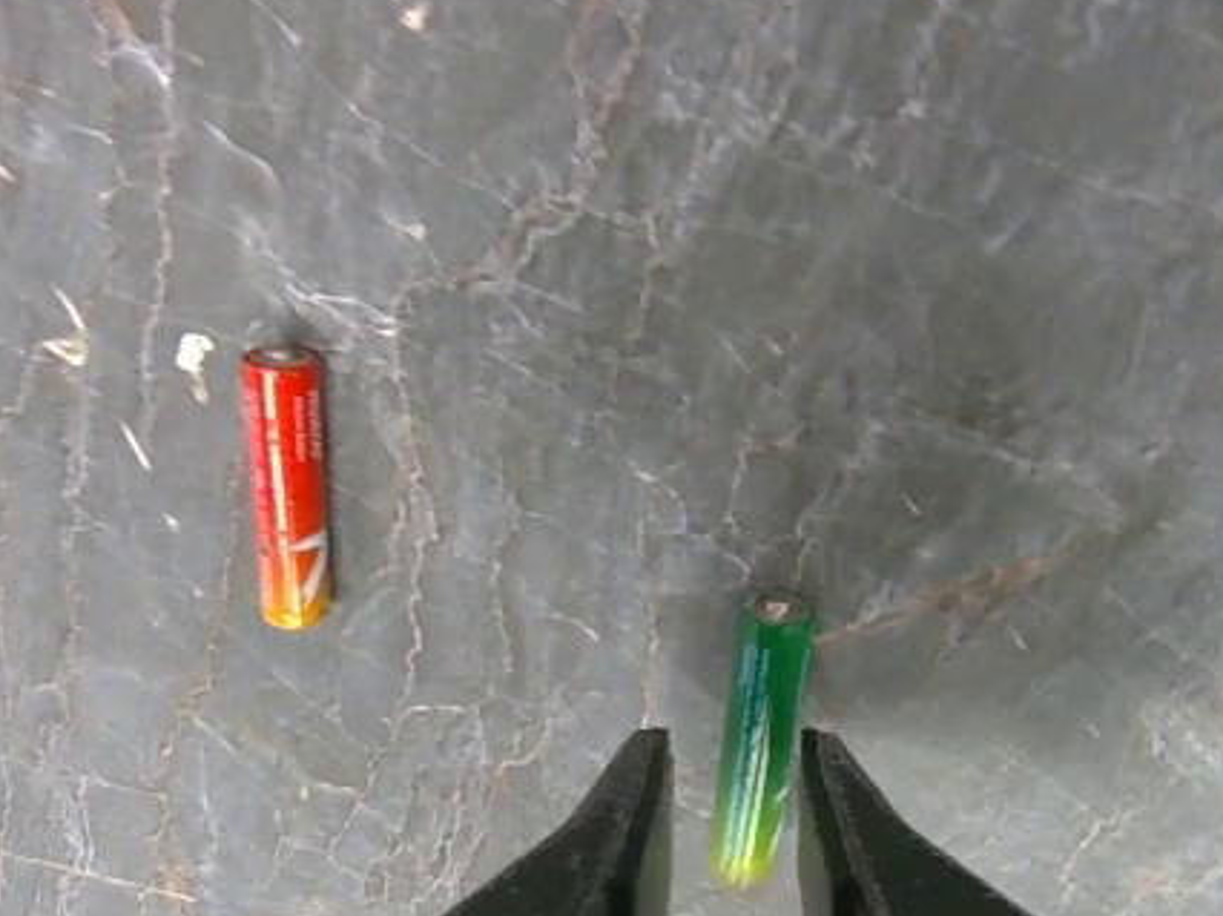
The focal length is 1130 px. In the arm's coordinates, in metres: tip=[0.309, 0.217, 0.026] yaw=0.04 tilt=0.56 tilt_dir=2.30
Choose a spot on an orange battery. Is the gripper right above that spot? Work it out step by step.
Orange battery: pixel (285, 437)
Going straight down, the gripper lands at: (752, 738)
Error right in the picture ≈ -0.070 m
Error up in the picture ≈ 0.037 m
Picture right, in the arm's axes = (cos(yaw), sin(yaw)) = (cos(0.04), sin(0.04)) = (0.999, 0.040)
Picture up, in the arm's axes = (-sin(yaw), cos(yaw)) = (-0.040, 0.999)
Move = error right × picture right + error up × picture up = -0.070 × (0.999, 0.040) + 0.037 × (-0.040, 0.999) = (-0.071, 0.034) m
Target = tip + move = (0.309, 0.217) + (-0.071, 0.034) = (0.238, 0.251) m
Distance to move = √((-0.071)² + 0.034²) = 0.079 m
Lined up (within 0.02 m)? 0.079 ≥ 0.02, so no
